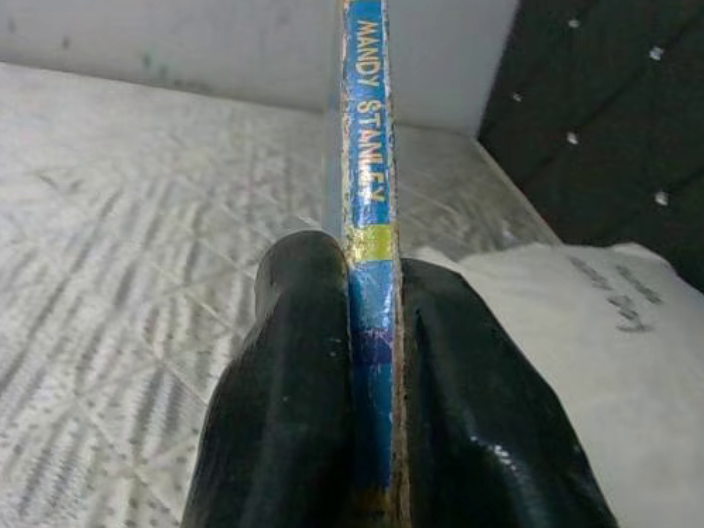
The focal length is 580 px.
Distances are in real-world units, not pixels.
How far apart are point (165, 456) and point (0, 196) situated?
1.723 ft

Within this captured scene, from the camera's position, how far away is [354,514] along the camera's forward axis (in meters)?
0.071

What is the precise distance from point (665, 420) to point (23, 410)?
22.01 inches

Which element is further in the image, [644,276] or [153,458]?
[644,276]

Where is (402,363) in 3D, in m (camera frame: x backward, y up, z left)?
(-0.078, -0.013, -0.007)

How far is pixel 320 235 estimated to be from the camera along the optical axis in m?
0.093

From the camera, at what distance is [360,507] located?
0.234 ft

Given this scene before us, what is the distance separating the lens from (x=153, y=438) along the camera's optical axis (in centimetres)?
52.9

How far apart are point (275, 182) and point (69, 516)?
2.222 ft

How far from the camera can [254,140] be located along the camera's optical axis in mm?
1175

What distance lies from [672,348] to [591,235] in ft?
1.530

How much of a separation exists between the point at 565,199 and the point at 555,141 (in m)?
0.128

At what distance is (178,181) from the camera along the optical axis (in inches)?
37.53

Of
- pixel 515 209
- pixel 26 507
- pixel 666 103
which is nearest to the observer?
pixel 26 507

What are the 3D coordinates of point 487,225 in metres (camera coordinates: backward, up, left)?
(-1.062, 0.072, -0.247)

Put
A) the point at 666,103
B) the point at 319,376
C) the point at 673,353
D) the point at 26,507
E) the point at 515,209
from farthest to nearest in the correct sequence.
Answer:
the point at 515,209, the point at 666,103, the point at 673,353, the point at 26,507, the point at 319,376

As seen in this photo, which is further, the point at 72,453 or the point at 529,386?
the point at 72,453

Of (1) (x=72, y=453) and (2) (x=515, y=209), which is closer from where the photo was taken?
(1) (x=72, y=453)

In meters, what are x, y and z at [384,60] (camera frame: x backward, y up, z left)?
(-0.107, 0.039, -0.006)

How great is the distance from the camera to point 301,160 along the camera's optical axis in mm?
1138

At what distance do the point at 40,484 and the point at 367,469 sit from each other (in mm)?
497

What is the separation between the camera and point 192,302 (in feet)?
2.307

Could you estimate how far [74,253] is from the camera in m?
0.731
